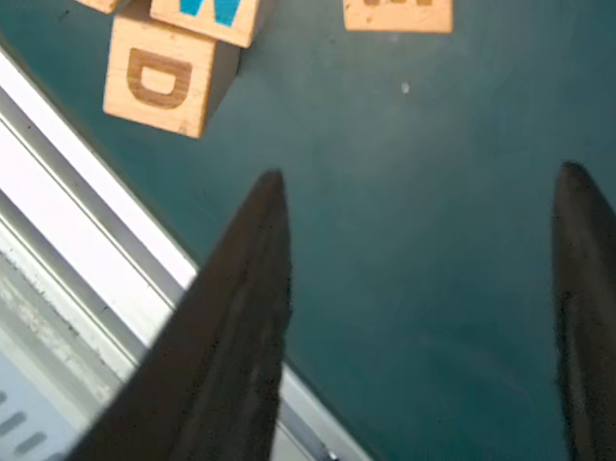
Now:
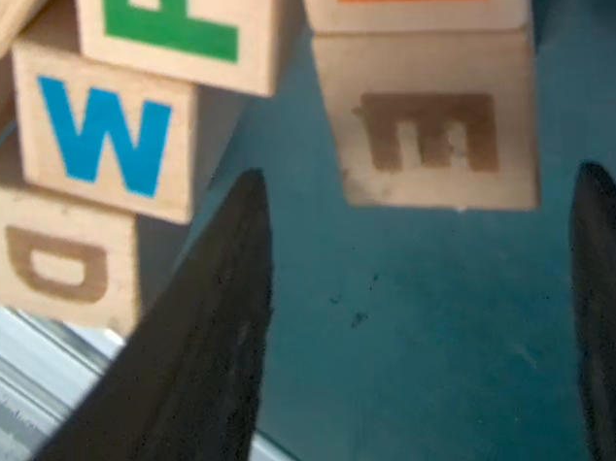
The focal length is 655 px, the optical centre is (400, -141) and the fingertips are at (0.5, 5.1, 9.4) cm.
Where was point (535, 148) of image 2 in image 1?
out of view
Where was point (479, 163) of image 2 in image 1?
[421, 0]
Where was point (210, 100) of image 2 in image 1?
out of view
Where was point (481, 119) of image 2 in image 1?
out of view
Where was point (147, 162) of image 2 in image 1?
[231, 2]
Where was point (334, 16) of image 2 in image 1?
out of view
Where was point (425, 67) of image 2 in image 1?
out of view
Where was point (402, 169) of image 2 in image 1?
[379, 4]
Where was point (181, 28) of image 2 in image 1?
out of view
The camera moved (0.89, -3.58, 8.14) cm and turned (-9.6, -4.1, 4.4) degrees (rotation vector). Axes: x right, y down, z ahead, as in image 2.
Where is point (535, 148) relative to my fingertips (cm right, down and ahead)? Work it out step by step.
In image 1: out of view, so can't triangulate
Depth ~ 9.1 cm
Right of the camera ~ 1.9 cm
Down from the camera ~ 3.7 cm
From the fingertips = (right, down, depth) - fingertips = (1.9, 3.7, 9.1) - (0.5, 5.1, 9.4) = (1.4, -1.4, -0.3) cm
Would closing now pinch that exact spot? maybe
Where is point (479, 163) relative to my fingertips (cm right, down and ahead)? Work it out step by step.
In image 1: (421, 0)
Lens distortion: small
Without the rotation = (421, 0) rotated by (9.6, 4.1, -4.4) degrees = (474, -115)
Disparity in y = -115 - 163 = -278 px
Pixels from centre = -115 - (-141) = 26 px
Depth = (focal length * move down - pixels from centre * move ahead) / disparity = (655 * (-3.58) - 26 * 8.14) / (-278) = (-2344.9 - 211.64) / (-278) = -2556.54 / (-278) = 9.2 cm
Right of the camera ~ 1.1 cm
Down from the camera ~ 4.0 cm
From the fingertips = (right, down, depth) - fingertips = (1.1, 4.0, 9.2) - (0.5, 5.1, 9.4) = (0.6, -1.1, -0.2) cm
Would closing now pinch that exact spot? maybe
